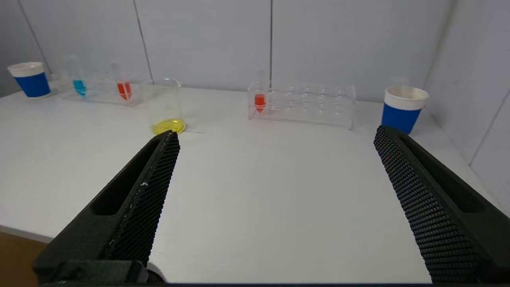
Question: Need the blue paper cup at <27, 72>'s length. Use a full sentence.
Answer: In the real world, the longest dimension of the blue paper cup at <27, 72> is about 0.113 meters.

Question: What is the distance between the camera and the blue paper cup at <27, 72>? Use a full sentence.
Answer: The depth of the blue paper cup at <27, 72> is 0.717 meters.

